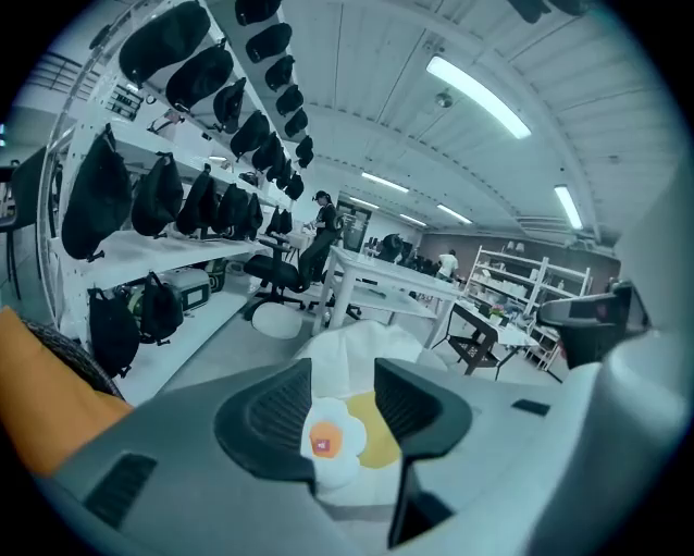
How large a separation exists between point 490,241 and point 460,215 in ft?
4.156

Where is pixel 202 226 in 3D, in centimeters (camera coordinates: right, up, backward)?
(-57.3, 20.6, -51.6)

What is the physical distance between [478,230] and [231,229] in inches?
248.89

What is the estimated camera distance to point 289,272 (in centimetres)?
142.4

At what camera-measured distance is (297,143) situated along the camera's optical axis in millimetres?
1549

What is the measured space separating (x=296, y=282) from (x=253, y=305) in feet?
1.449

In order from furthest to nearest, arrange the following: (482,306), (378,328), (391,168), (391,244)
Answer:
(391,168) > (391,244) > (482,306) > (378,328)

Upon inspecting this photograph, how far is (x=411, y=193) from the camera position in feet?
14.886

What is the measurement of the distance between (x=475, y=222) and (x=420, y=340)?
15.819 ft

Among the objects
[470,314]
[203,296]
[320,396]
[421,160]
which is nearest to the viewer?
[320,396]

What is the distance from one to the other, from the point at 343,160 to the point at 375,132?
1962 mm

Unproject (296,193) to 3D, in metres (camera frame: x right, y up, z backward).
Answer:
(-0.567, 0.957, -1.691)

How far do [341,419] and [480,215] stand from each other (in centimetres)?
595.9

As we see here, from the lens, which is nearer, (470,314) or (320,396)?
(320,396)

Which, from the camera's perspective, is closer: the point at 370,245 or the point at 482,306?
the point at 482,306

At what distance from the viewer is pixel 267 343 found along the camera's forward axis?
3.630ft

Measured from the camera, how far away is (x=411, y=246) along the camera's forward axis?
18.150 ft

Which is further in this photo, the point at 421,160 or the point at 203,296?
the point at 421,160

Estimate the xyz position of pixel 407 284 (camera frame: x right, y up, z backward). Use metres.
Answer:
(0.307, -0.033, -0.808)

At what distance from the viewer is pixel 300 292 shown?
150.1cm

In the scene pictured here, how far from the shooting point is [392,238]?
5.359 feet

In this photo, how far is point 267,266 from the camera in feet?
4.200

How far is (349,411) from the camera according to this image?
1.978 feet
